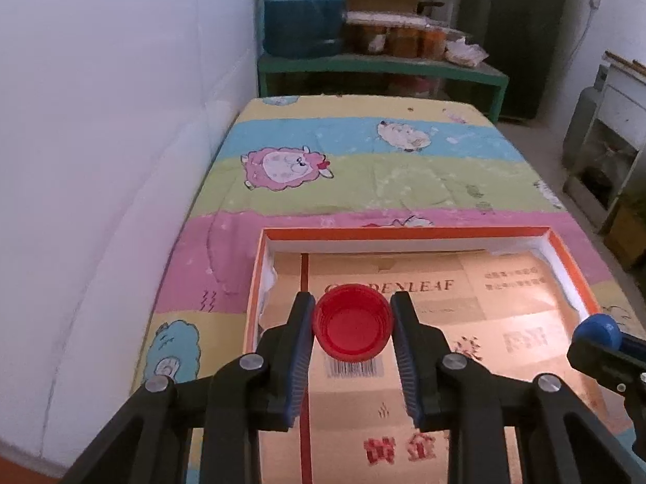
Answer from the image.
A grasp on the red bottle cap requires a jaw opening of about 30 millimetres.
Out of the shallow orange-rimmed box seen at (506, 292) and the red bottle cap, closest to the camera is the red bottle cap.
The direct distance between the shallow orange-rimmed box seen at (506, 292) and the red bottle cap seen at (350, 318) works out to 212 millimetres.
